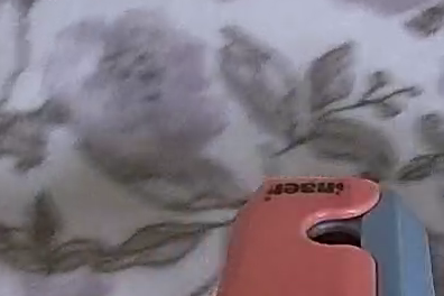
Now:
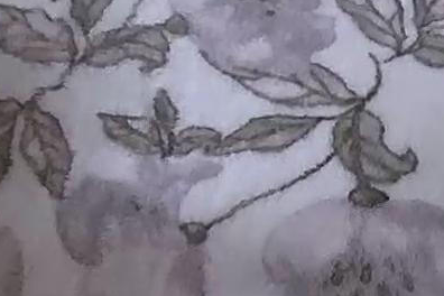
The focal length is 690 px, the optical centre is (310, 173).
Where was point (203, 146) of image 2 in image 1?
[89, 261]
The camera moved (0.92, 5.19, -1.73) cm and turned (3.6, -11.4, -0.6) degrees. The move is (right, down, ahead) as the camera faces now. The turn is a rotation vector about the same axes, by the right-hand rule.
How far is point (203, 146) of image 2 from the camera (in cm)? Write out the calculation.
In image 1: (89, 261)
Lens distortion: too large to triangulate
Depth by eye ≈ 24.2 cm
